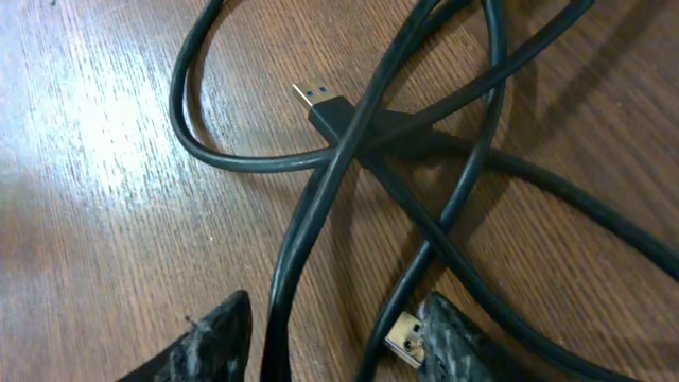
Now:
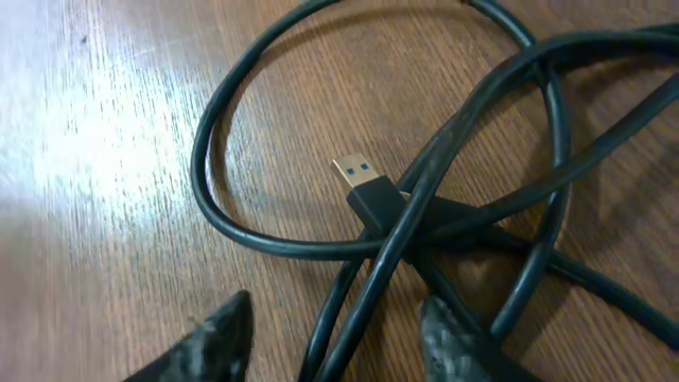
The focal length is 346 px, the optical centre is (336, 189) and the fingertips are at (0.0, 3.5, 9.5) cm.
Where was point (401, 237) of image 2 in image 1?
[351, 139]
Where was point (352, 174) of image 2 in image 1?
[311, 96]
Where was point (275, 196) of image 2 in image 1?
[249, 129]
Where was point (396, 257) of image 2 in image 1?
[348, 157]
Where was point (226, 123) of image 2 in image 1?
[199, 68]
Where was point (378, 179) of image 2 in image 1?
[335, 99]
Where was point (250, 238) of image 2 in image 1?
[226, 160]
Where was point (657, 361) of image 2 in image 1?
[579, 230]
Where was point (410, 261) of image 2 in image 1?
[366, 166]
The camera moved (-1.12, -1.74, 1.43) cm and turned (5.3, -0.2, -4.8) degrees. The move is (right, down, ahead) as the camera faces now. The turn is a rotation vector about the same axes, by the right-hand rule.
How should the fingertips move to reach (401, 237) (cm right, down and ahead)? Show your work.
Same point in image 1: (351, 139)
Lens distortion: small
With the camera's turn undone = (351, 139) rotated by (-5.3, 0.2, 4.8) degrees = (355, 173)
Parallax in y = 173 - 237 = -64 px
Pixels from centre = 173 - 189 = -16 px
Depth = (focal length × move down - pixels from centre × move ahead) / parallax = (346 × (-1.74) - (-16) × 1.43) / (-64) = (-602.04 - (-22.88)) / (-64) = -579.16 / (-64) = 9.0 cm
Right of the camera = (x - centre x) × depth / focal length = (401 - 336) × 9.0 / 346 = 1.7 cm
Down from the camera = (y - centre y) × depth / focal length = (237 - 189) × 9.0 / 346 = 1.2 cm
Offset = (right, down, depth) - fingertips = (1.7, 1.2, 9.0) - (0.0, 3.5, 9.5) = (1.7, -2.3, -0.5) cm
Is that point where the fingertips would close? no
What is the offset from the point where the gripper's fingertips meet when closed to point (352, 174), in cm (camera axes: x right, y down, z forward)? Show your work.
Same point in image 1: (311, 96)
Lens distortion: small
With the camera's turn undone = (311, 96) rotated by (-5.3, 0.2, 4.8) degrees = (319, 128)
Parallax in y = 128 - 174 = -46 px
Pixels from centre = 128 - 189 = -61 px
Depth = (focal length × move down - pixels from centre × move ahead) / parallax = (346 × (-1.74) - (-61) × 1.43) / (-46) = (-602.04 - (-87.23)) / (-46) = -514.81 / (-46) = 11.2 cm
Right of the camera = (x - centre x) × depth / focal length = (352 - 336) × 11.2 / 346 = 0.5 cm
Down from the camera = (y - centre y) × depth / focal length = (174 - 189) × 11.2 / 346 = -0.5 cm
Offset = (right, down, depth) - fingertips = (0.5, -0.5, 11.2) - (0.0, 3.5, 9.5) = (0.5, -4.0, 1.7) cm
Is that point where the fingertips would close? no
